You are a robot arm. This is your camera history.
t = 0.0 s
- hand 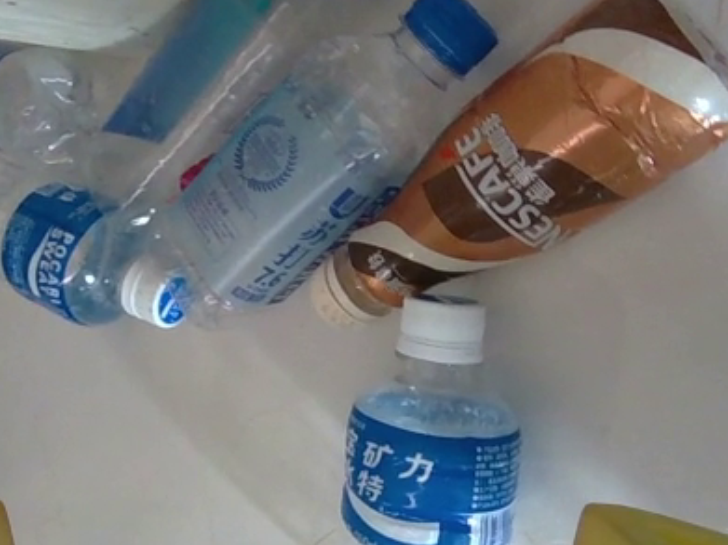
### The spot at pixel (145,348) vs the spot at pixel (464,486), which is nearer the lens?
That's the spot at pixel (464,486).

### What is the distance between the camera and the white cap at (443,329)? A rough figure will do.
The depth is 260 mm.

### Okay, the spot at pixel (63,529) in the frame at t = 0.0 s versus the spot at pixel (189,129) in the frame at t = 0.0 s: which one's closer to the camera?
The spot at pixel (189,129) in the frame at t = 0.0 s is closer to the camera.

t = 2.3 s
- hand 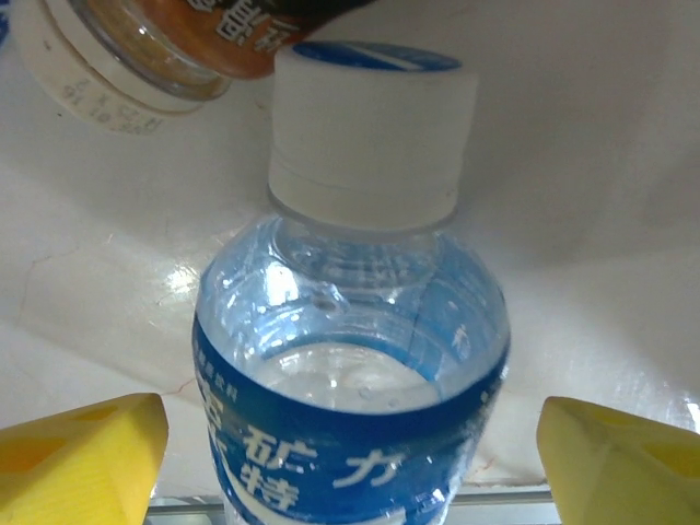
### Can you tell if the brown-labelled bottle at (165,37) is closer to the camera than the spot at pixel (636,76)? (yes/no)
yes

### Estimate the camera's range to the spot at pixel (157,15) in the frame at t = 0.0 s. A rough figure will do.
299 mm from the camera.

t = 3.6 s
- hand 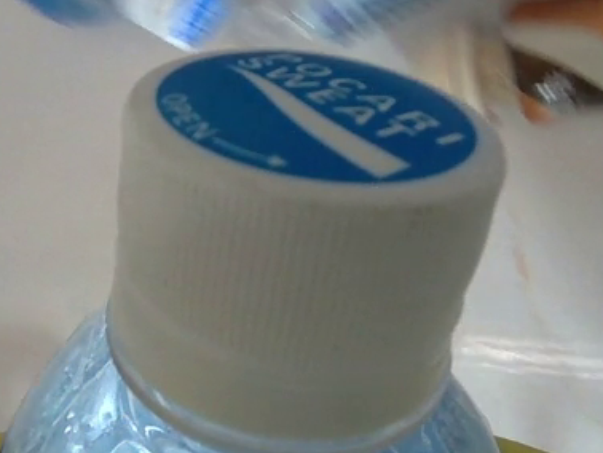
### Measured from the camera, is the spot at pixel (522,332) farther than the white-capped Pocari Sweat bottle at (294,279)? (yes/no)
yes

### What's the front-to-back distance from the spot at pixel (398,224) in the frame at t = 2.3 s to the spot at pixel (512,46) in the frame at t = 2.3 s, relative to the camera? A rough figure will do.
by 24 mm

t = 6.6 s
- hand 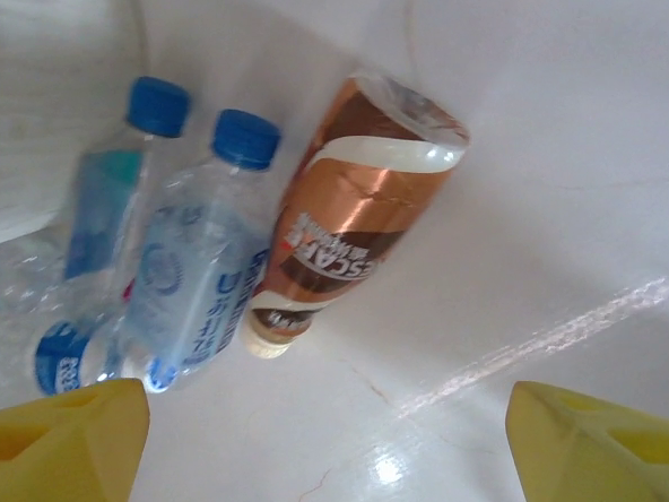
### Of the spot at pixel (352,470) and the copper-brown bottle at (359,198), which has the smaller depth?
Closer: the copper-brown bottle at (359,198)

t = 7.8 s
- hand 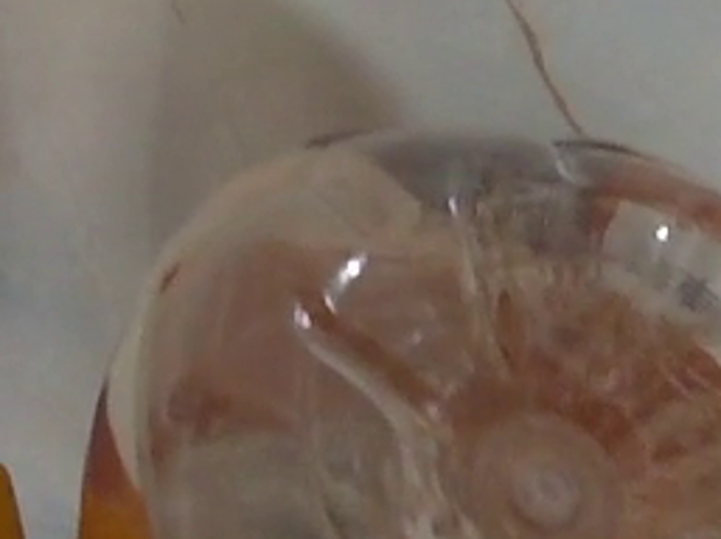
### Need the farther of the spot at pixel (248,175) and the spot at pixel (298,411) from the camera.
Farther: the spot at pixel (248,175)

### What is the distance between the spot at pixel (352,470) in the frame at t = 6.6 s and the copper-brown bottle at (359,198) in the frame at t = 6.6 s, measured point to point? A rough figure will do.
Best guess: 202 mm.

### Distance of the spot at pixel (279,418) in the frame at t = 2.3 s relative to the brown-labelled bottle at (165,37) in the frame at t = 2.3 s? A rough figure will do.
They're about 57 mm apart.

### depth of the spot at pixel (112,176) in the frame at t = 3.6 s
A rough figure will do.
I'd say 271 mm.

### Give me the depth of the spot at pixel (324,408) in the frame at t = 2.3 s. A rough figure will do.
That's 62 mm.

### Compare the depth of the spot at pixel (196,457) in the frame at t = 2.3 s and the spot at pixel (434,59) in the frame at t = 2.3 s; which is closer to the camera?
Looks like the spot at pixel (434,59) in the frame at t = 2.3 s.

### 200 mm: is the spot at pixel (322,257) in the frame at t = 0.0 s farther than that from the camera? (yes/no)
yes

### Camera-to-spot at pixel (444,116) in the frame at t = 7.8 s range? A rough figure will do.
Its depth is about 101 mm.

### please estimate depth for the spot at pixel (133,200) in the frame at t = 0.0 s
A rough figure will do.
That's 310 mm.

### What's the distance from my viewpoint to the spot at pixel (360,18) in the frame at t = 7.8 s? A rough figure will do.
I'd say 97 mm.

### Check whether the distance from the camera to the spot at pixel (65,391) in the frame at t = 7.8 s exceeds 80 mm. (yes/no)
yes

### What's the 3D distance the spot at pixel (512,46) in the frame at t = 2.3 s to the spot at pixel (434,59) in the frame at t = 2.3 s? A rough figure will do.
Straight line: 19 mm.

